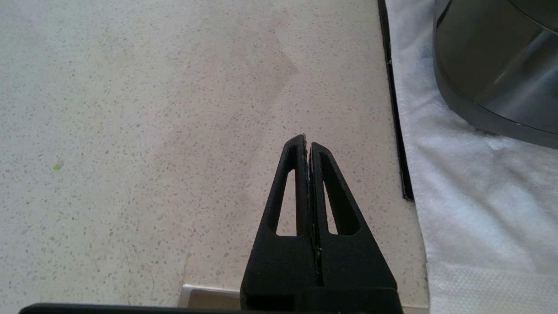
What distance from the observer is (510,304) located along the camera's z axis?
266 mm

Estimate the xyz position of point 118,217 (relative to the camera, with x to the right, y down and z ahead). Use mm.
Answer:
(-158, 59, 290)

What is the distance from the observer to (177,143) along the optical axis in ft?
1.093

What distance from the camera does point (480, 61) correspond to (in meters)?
0.272

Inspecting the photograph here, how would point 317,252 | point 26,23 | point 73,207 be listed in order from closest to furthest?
point 317,252 → point 73,207 → point 26,23

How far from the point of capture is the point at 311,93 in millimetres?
381

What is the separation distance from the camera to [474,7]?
0.261 metres

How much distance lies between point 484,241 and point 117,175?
0.375 metres

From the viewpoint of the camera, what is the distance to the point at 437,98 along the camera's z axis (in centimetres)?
36.8

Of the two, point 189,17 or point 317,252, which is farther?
point 189,17

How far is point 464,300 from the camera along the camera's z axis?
10.55 inches

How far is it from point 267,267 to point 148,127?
0.311 metres

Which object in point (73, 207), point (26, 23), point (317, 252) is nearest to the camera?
point (317, 252)

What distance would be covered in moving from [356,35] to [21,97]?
0.447 meters

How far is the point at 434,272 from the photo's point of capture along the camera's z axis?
280 mm

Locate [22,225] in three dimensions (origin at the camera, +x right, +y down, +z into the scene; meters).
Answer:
(-0.247, 0.066, 0.282)

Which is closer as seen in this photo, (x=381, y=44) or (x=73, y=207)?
(x=73, y=207)

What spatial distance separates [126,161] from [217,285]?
165 millimetres

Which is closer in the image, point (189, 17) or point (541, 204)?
point (541, 204)

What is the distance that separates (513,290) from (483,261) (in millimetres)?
32

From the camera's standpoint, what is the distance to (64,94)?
14.24 inches

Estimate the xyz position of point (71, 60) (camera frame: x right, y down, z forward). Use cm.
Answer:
(-27.5, -12.8, 39.1)

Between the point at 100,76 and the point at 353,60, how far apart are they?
1.097 feet
